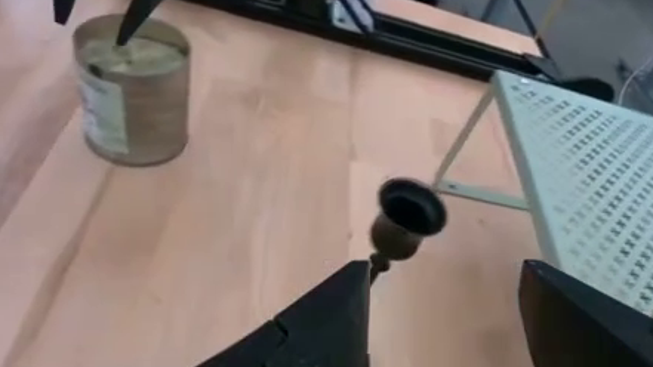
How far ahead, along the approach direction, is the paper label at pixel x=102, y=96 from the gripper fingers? 23.4 centimeters
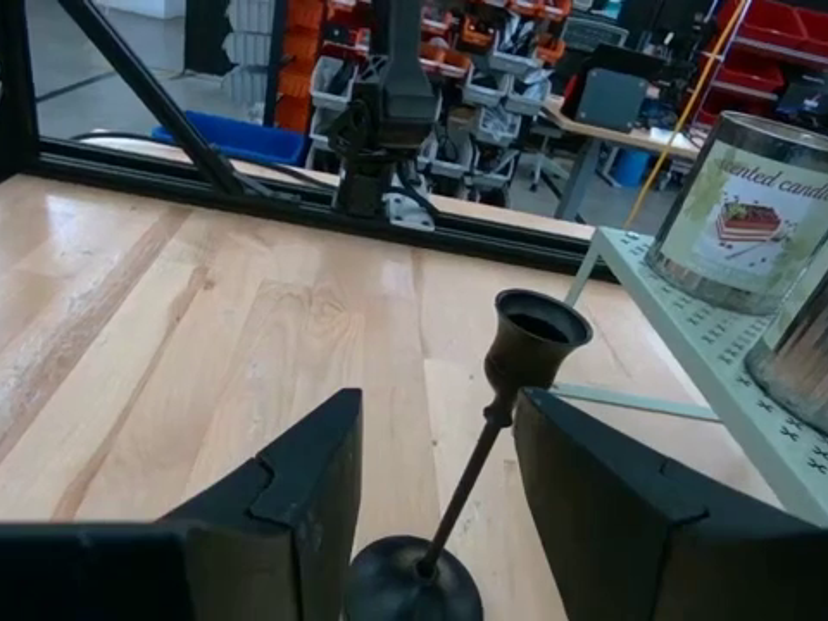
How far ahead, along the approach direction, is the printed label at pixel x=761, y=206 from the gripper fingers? 17.2 centimeters
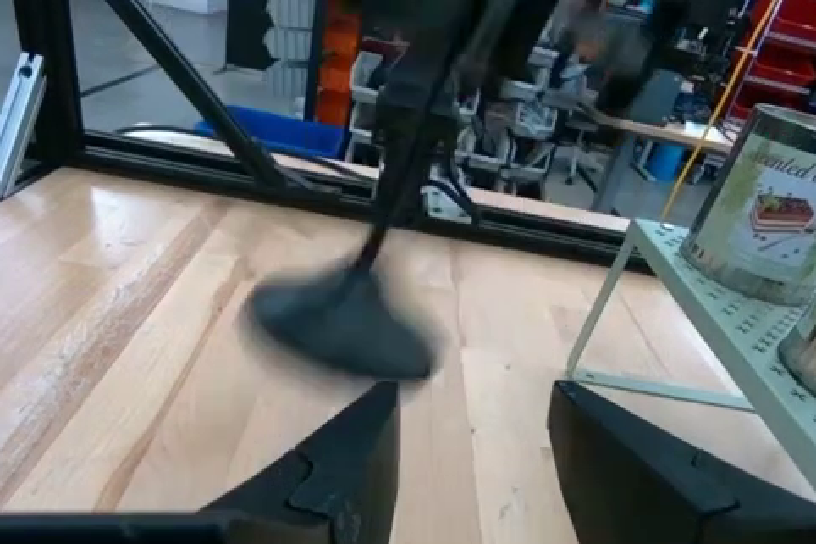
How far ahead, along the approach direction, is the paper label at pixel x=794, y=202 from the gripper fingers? 17.5 centimeters
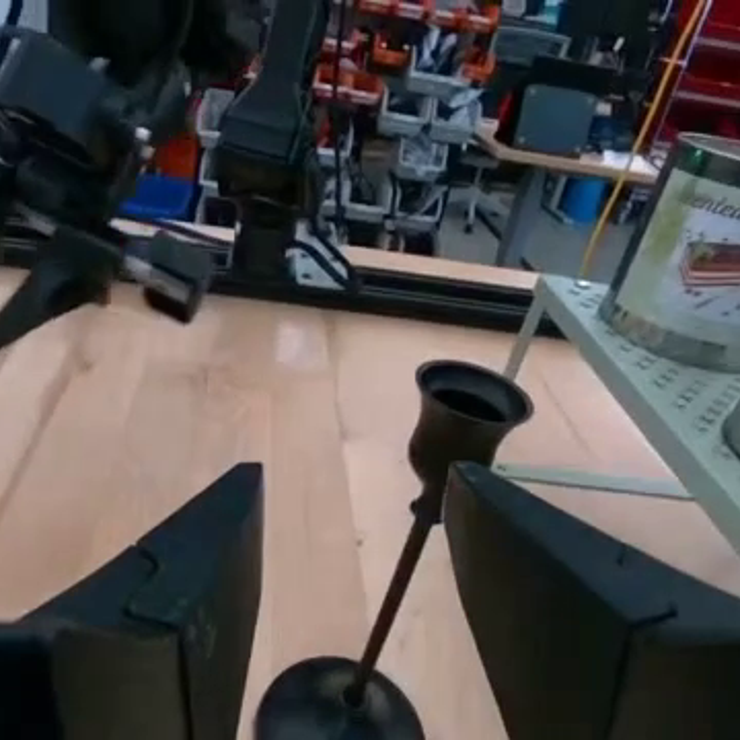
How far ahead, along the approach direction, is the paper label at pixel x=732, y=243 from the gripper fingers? 17.4 centimeters
